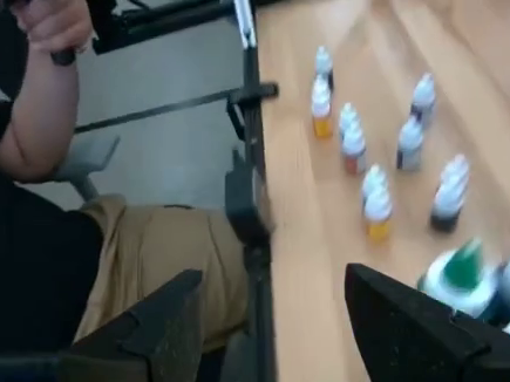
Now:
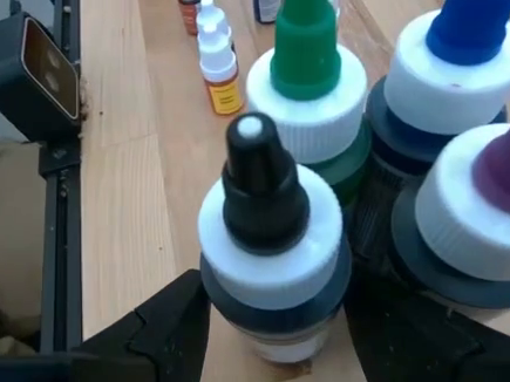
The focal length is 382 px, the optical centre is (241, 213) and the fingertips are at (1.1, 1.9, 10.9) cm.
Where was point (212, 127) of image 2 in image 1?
[366, 247]
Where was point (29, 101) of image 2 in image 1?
[251, 222]
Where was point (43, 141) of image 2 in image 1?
[246, 243]
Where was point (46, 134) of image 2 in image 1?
[251, 240]
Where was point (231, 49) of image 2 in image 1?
[388, 201]
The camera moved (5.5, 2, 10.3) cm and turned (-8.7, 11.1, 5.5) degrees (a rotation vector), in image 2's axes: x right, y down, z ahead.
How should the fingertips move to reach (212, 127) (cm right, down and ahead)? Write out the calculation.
In image 1: (366, 247)
Lens distortion: small
Without the rotation = (366, 247) rotated by (8.7, -11.1, -5.5) degrees = (288, 180)
Parallax in x = 288 − 212 = 76 px
Pixels from centre = 288 − 241 = 47 px
Depth = (focal length × move right − pixels from centre × move ahead) / parallax = (382 × 5.5 − 47 × 10.3) / 76 = (2101 − 484.1) / 76 = 1616.9 / 76 = 21.3 cm
Right of the camera = (x − centre x) × depth / focal length = (212 − 241) × 21.3 / 382 = -1.6 cm
Down from the camera = (y − centre y) × depth / focal length = (127 − 213) × 21.3 / 382 = -4.8 cm
From the fingertips = (right, down, depth) − fingertips = (-1.6, -4.8, 21.3) − (1.1, 1.9, 10.9) = (-2.7, -6.7, 10.4) cm
Would closing now pinch that exact spot? no
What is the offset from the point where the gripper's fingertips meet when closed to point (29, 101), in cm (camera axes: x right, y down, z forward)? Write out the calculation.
In image 1: (251, 222)
Lens distortion: small
Without the rotation = (251, 222) rotated by (8.7, -11.1, -5.5) degrees = (174, 166)
Parallax in x = 174 − 29 = 145 px
Pixels from centre = 174 − 241 = -67 px
Depth = (focal length × move right − pixels from centre × move ahead) / parallax = (382 × 5.5 − (-67) × 10.3) / 145 = (2101 − (-690.1)) / 145 = 2791.1 / 145 = 19.2 cm
Right of the camera = (x − centre x) × depth / focal length = (29 − 241) × 19.2 / 382 = -10.7 cm
Down from the camera = (y − centre y) × depth / focal length = (101 − 213) × 19.2 / 382 = -5.6 cm
From the fingertips = (right, down, depth) − fingertips = (-10.7, -5.6, 19.2) − (1.1, 1.9, 10.9) = (-11.8, -7.5, 8.3) cm
Would closing now pinch that exact spot? no
